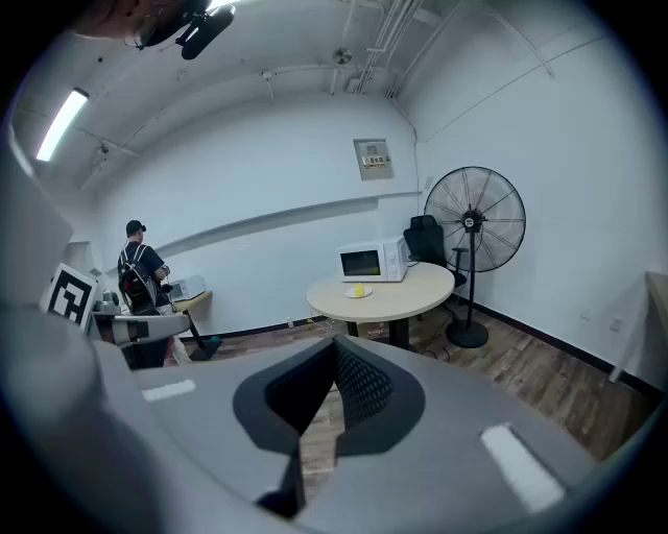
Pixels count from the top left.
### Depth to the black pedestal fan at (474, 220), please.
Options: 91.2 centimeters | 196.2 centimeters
91.2 centimeters

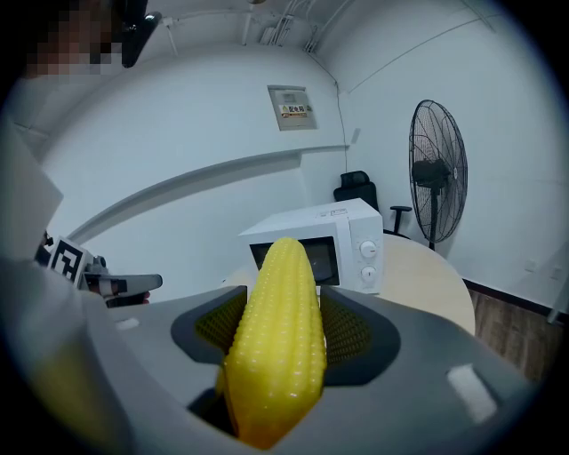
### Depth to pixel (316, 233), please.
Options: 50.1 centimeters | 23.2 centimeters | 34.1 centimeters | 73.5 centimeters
34.1 centimeters

